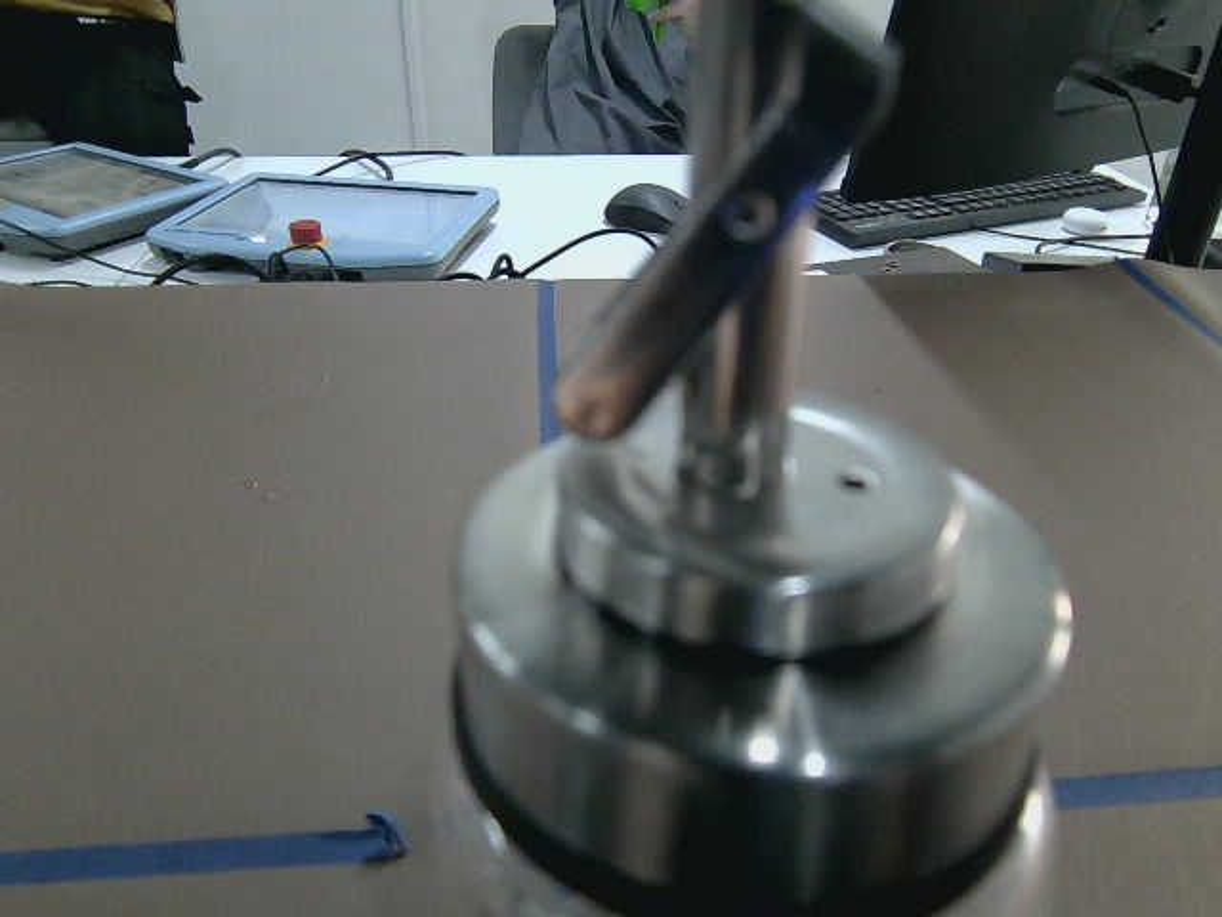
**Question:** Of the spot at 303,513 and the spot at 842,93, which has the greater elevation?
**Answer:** the spot at 842,93

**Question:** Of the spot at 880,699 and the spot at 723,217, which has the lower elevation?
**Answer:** the spot at 880,699

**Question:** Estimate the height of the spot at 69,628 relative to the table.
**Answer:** 0.0 cm

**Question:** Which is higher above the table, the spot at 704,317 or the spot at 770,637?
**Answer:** the spot at 704,317

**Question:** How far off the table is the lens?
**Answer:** 22.5 cm

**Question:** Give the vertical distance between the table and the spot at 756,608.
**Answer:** 13.8 cm

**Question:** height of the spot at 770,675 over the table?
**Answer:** 12.8 cm

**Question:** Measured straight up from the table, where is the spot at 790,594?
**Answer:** 14.0 cm

